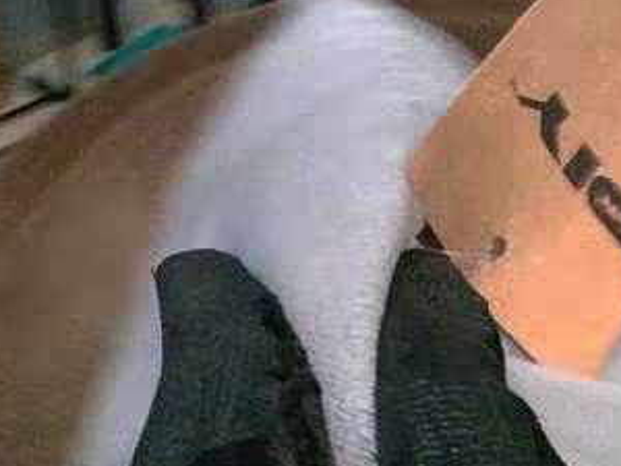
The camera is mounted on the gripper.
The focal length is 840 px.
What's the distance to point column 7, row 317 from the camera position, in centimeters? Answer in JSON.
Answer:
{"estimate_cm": 54.9}
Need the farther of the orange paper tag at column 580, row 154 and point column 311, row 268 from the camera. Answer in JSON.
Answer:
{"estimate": "orange paper tag at column 580, row 154"}
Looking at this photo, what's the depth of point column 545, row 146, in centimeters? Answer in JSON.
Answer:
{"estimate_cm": 13.5}
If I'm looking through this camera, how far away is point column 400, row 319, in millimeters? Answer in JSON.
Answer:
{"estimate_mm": 70}
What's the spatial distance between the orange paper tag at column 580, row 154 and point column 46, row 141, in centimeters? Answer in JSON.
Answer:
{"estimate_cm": 50.8}
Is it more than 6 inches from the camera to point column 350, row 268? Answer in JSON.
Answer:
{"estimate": false}
